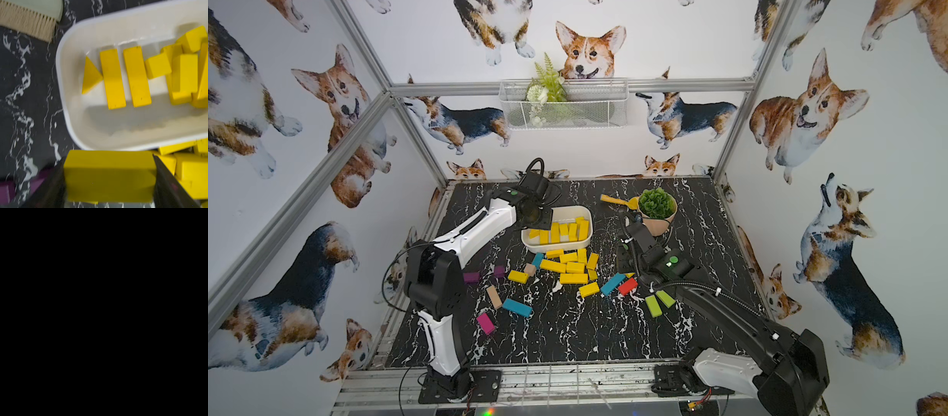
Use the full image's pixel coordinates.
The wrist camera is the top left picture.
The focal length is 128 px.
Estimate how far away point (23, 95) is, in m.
0.232
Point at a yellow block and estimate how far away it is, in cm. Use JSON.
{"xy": [110, 181], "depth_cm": 7.8}
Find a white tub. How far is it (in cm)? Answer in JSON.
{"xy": [148, 127], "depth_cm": 20.8}
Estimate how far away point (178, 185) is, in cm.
6.8
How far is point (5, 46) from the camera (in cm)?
23.4
